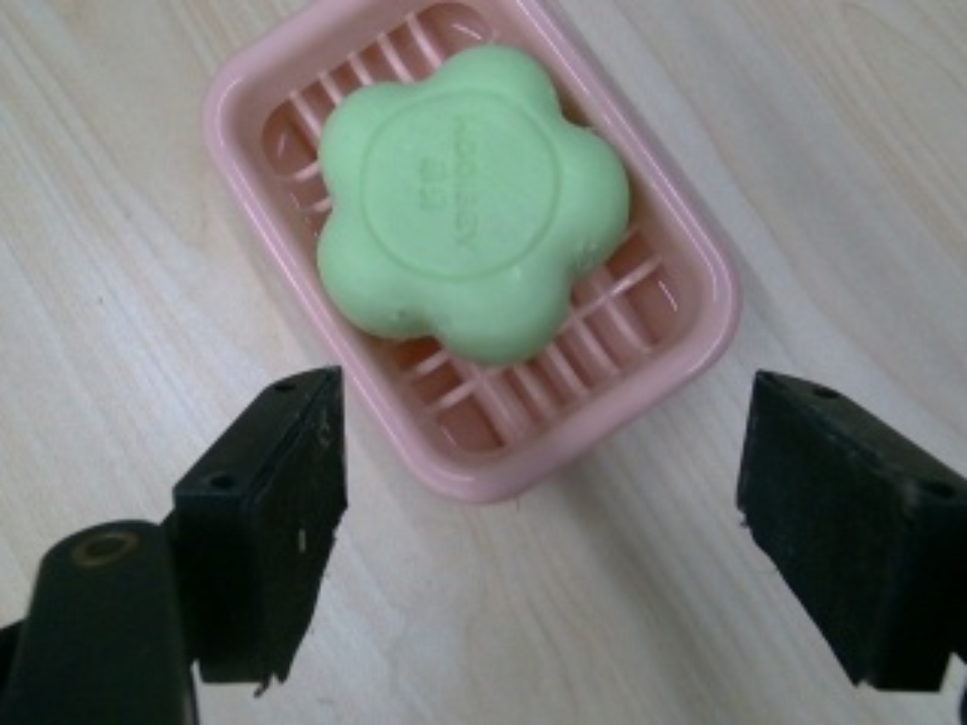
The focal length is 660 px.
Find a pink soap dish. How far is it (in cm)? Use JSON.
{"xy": [488, 427], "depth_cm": 15.1}
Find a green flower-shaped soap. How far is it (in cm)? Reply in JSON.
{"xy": [478, 188], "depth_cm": 12.5}
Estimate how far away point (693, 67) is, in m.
0.178
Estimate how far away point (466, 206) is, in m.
0.125
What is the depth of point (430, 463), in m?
0.141
